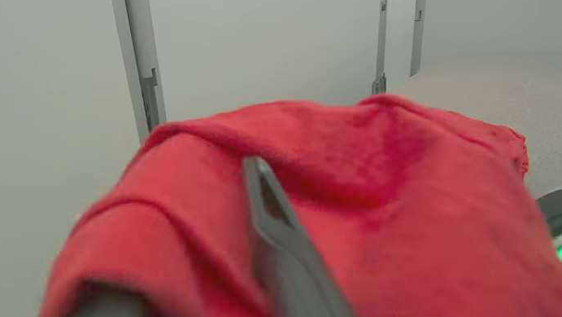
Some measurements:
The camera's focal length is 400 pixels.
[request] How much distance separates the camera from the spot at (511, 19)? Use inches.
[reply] approximately 52.0 inches
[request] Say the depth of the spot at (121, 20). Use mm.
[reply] approximately 640 millimeters
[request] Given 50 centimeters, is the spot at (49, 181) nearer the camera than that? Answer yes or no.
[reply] no
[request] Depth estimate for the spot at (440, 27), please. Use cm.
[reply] approximately 148.1 centimeters
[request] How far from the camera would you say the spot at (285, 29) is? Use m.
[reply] approximately 1.041 meters
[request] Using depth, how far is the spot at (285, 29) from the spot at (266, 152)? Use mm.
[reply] approximately 1000 millimeters
